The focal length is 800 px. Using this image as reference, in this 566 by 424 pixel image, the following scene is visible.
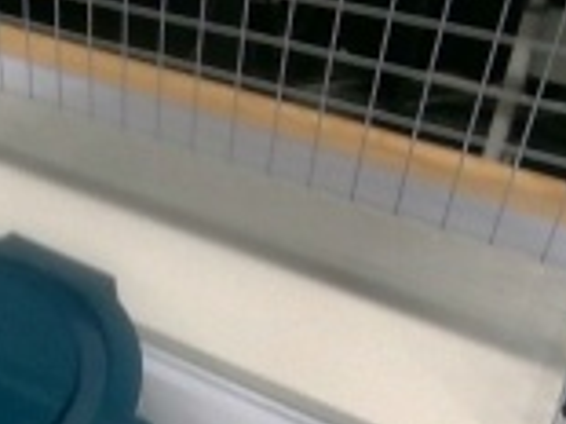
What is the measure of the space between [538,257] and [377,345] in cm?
12.8

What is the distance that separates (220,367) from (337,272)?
8.8 cm

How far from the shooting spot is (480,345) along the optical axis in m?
0.364

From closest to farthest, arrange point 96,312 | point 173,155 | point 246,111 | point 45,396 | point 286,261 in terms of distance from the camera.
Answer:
point 45,396
point 96,312
point 286,261
point 173,155
point 246,111

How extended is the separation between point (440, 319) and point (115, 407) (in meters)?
0.188

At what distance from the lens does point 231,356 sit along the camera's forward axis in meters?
0.335

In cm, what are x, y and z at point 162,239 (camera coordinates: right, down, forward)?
(-6.2, 1.4, 40.2)

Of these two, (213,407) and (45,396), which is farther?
(213,407)

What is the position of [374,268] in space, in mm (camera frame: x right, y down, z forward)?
(44, 28, 404)

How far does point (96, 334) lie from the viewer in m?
0.257

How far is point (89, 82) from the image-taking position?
560 mm

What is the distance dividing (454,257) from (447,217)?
0.047 m

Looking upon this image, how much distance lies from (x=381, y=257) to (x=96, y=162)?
0.174m

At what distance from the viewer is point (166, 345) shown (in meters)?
0.344

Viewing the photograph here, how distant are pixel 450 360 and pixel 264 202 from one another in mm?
140

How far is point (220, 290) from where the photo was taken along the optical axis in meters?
0.373

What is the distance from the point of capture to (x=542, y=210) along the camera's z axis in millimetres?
488

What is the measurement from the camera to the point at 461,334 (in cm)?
36.9

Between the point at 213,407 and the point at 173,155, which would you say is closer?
the point at 213,407

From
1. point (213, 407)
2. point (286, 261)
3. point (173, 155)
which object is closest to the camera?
point (213, 407)

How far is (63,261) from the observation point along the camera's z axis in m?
0.285

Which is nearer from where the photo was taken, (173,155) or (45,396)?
(45,396)

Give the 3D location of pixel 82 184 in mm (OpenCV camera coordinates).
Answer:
(-114, -16, 438)
